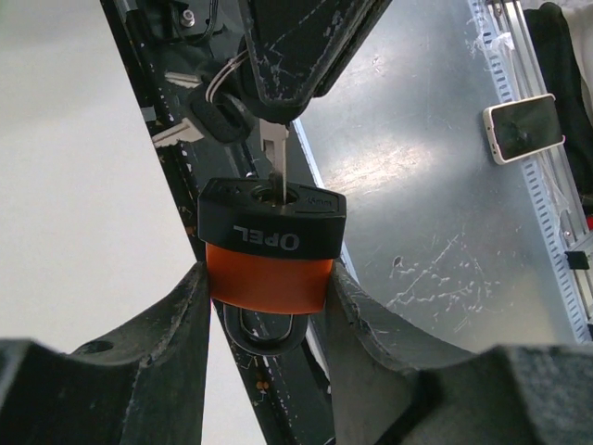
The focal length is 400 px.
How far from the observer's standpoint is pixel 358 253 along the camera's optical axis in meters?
0.432

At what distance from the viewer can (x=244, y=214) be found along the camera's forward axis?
116 millimetres

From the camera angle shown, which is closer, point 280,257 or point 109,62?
point 280,257

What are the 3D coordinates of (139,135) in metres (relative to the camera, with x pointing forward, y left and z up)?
(0.336, 0.135, 0.075)

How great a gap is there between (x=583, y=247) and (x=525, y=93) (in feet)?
0.822

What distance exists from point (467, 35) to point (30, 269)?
589 millimetres

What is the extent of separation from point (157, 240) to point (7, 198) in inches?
4.46

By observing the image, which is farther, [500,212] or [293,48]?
[500,212]

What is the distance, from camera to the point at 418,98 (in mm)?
498

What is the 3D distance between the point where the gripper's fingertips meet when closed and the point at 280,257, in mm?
30

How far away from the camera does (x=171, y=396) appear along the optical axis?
8.2cm

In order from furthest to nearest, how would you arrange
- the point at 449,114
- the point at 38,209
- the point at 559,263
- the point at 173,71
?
the point at 559,263 > the point at 449,114 > the point at 173,71 > the point at 38,209

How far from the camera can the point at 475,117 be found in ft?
1.799

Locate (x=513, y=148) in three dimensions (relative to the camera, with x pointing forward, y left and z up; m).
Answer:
(0.563, -0.300, 0.102)

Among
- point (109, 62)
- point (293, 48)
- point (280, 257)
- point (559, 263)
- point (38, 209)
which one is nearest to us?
point (293, 48)

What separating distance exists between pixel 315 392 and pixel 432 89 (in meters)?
0.388

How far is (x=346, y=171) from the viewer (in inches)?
17.08

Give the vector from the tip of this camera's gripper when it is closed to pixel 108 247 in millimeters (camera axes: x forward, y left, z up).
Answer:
(167, 143, -2)

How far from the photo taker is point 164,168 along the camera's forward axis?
1.137 feet

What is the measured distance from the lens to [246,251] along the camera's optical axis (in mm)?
121

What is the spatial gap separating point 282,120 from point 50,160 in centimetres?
27.2

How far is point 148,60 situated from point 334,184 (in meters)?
0.214

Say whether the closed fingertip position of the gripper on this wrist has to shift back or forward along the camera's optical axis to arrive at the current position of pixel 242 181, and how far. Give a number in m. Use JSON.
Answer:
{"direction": "back", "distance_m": 0.019}

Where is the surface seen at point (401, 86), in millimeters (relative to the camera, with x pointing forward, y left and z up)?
(487, -126, 164)

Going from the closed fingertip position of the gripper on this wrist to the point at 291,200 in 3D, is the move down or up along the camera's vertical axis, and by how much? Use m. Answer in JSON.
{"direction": "up", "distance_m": 0.025}

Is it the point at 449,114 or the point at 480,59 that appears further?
the point at 480,59

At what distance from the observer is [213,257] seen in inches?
5.07
